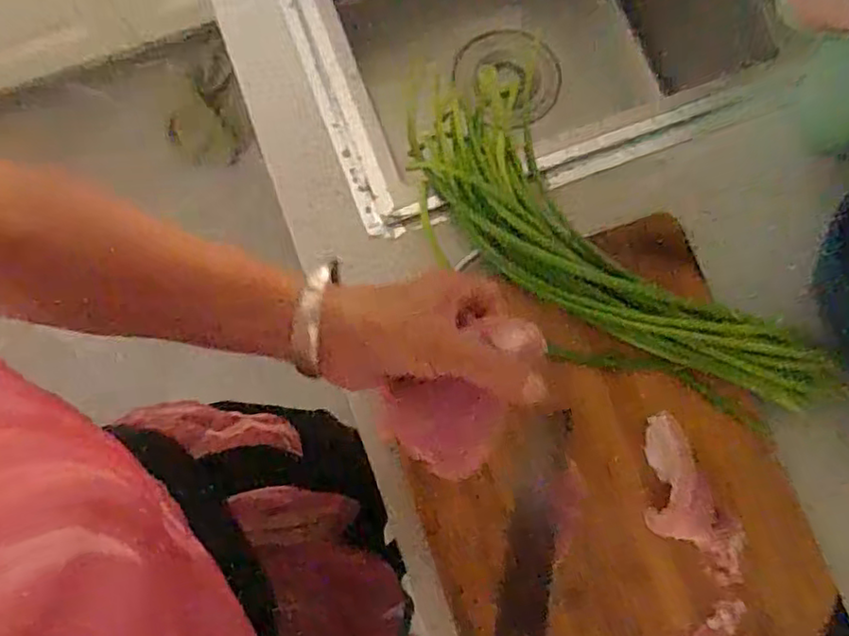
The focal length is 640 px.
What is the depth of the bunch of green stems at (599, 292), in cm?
46.9
